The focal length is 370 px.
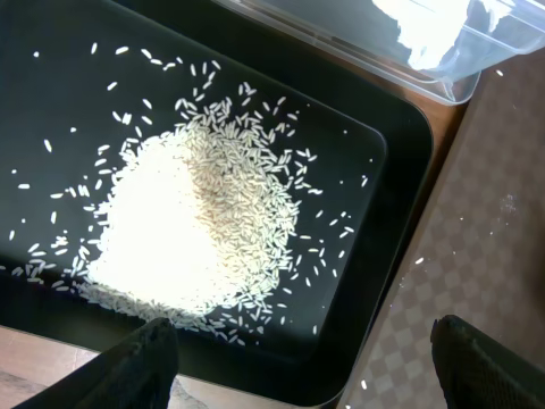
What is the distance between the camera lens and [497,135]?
0.879 feet

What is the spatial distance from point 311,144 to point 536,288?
0.215 meters

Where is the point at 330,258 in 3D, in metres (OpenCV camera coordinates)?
(0.040, 0.036, 0.246)

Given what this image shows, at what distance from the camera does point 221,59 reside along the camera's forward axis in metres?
0.231

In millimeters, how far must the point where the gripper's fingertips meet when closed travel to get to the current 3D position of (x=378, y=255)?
145

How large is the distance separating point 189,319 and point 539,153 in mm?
289

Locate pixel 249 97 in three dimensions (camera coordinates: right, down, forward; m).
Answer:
(-0.014, -0.068, 0.235)

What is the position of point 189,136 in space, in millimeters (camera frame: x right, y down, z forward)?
(-50, -41, 228)

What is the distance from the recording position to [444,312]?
261 millimetres

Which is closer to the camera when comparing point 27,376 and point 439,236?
point 27,376

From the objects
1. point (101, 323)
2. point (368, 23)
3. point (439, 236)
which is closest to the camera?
point (101, 323)

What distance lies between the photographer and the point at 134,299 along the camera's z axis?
8.82 inches

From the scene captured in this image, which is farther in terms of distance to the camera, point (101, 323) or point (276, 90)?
point (276, 90)

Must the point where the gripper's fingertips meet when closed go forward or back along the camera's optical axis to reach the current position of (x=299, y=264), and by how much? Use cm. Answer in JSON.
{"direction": "forward", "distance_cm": 14.7}

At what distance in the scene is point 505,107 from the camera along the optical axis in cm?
26.9

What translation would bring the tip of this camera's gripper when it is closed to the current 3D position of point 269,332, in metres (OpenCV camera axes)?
(-0.008, 0.049, 0.144)

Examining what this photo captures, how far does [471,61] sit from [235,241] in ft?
0.614

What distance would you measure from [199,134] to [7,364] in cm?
16.8

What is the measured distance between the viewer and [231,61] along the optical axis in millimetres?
232

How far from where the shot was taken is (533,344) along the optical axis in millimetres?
275

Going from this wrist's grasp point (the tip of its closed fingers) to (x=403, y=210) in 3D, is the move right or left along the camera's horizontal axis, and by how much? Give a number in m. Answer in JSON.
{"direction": "right", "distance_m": 0.073}

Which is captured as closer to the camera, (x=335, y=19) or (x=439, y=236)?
(x=335, y=19)

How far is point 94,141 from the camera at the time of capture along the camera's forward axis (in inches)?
8.66

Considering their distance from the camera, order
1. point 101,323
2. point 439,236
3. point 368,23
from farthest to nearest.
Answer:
point 439,236 > point 368,23 > point 101,323

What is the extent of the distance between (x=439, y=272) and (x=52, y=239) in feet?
0.824

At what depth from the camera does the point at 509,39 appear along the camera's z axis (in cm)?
18.2

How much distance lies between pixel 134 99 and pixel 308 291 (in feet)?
0.524
